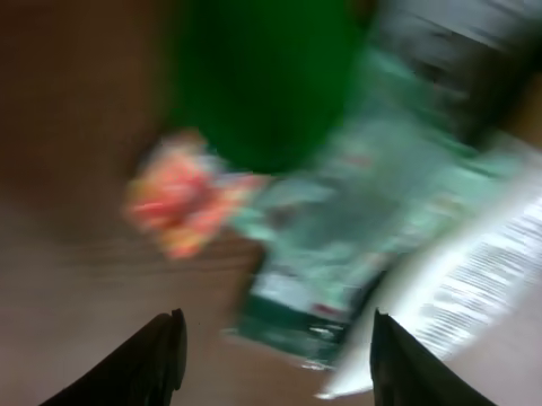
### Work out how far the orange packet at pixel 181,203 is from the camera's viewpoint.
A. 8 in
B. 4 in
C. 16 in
A.

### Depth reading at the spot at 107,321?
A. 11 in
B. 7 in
A.

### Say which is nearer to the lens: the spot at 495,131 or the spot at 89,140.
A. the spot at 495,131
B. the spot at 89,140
A.

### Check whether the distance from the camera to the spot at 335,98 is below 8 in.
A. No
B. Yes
B.

